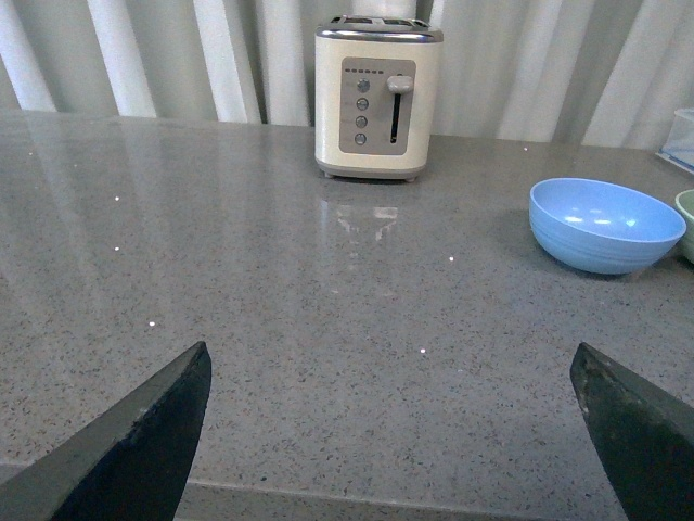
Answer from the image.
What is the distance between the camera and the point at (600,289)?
38.5 centimetres
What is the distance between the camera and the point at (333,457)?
23.9 centimetres
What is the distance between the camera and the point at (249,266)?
40.3 centimetres
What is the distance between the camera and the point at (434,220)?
49.5 centimetres
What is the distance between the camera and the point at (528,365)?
30.3 centimetres
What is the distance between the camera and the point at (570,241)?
36.9 centimetres
